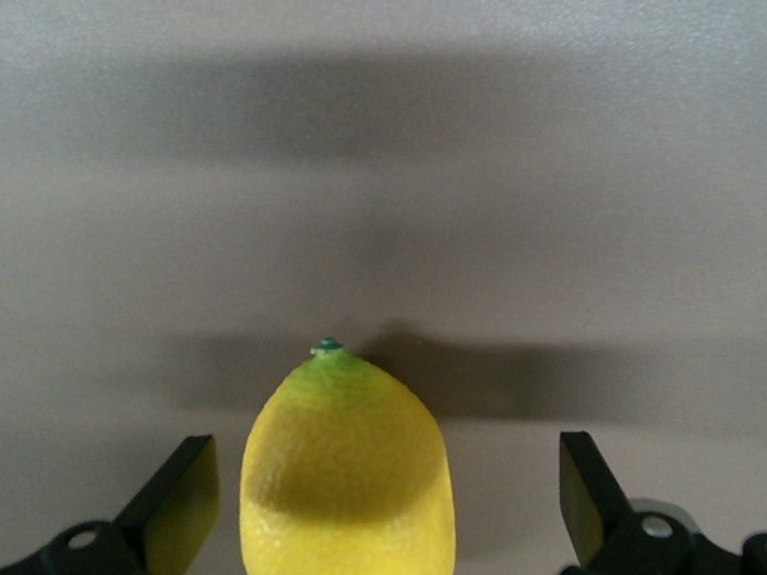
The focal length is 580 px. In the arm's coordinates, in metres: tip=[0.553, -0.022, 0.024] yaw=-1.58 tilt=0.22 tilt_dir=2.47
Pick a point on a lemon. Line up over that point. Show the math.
Lemon: pixel (345, 466)
Where the gripper would land: (390, 442)
Error right in the picture ≈ -0.010 m
Error up in the picture ≈ -0.001 m
Picture right, in the arm's axes = (cos(yaw), sin(yaw)) = (cos(-1.58), sin(-1.58)) = (-0.009, -1.000)
Picture up, in the arm's axes = (-sin(yaw), cos(yaw)) = (1.000, -0.009)
Move = error right * picture right + error up * picture up = -0.010 * (-0.009, -1.000) + (-0.001) * (1.000, -0.009) = (-0.001, 0.010) m
Target = tip + move = (0.553, -0.022) + (-0.001, 0.010) = (0.552, -0.012) m
Distance to move = sqrt((-0.001)^2 + 0.010^2) = 0.010 m
Lined up to begin with (within 0.02 m)? 0.010 < 0.02, so yes
